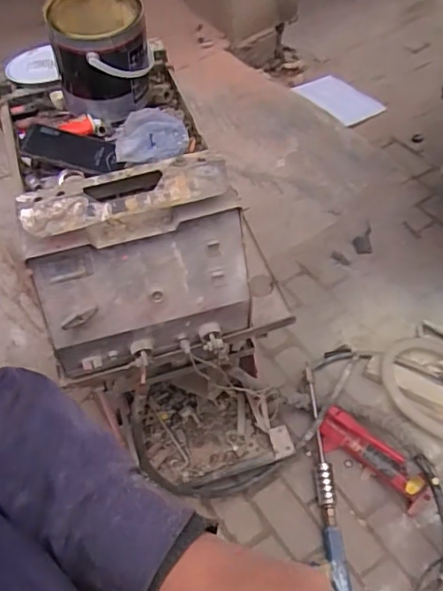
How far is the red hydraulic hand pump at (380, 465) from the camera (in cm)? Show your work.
Opposite edges: (322, 419), (424, 496)
Actual span ~ 31.9 cm
Span in pixels = sqrt((424 - 322)**2 + (496 - 419)**2) = 128 px
Focal length ~ 550 px
Distance from the camera = focal length * actual span / span in pixels = 550 * 31.9 / 128 = 137.1 cm
